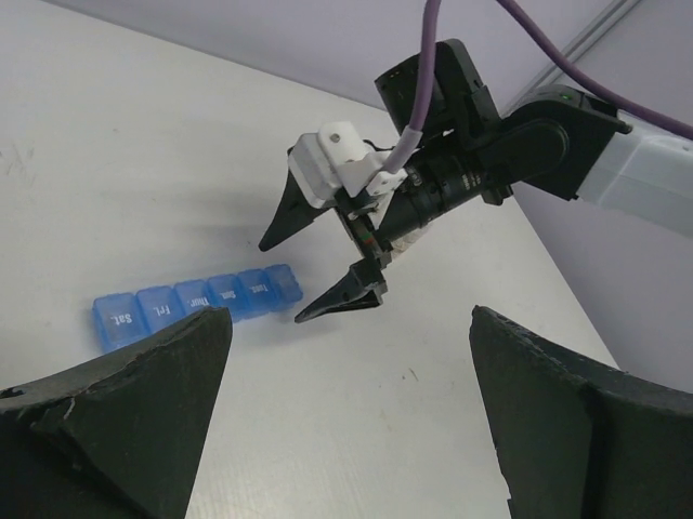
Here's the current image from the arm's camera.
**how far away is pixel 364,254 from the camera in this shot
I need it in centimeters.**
Around 29.7 cm.

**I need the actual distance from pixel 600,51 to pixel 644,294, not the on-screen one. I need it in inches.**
Straight line: 18.3 in.

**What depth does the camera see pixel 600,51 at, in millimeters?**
Pixel 600,51 sits about 799 mm away.

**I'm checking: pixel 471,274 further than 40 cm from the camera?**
yes

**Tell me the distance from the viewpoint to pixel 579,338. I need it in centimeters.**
70.4 cm from the camera.

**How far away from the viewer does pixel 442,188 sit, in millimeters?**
323 mm from the camera.

